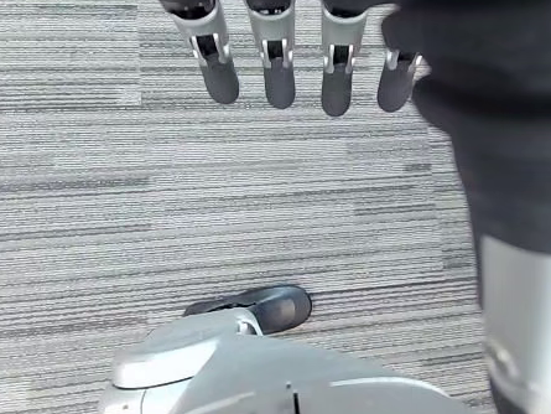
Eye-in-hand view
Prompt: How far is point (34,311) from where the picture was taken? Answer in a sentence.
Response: Along the camera's viewing axis, point (34,311) is 539 millimeters out.

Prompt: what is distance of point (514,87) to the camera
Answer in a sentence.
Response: The depth at point (514,87) is 43 millimeters.

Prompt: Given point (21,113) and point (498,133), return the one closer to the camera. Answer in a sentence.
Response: Of the two, point (21,113) and point (498,133), the one nearest the camera is point (498,133).

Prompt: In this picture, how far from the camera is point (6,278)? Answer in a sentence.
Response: The depth of point (6,278) is 541 millimeters.

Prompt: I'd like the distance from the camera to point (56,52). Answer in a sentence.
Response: The range from the camera to point (56,52) is 585 millimeters.

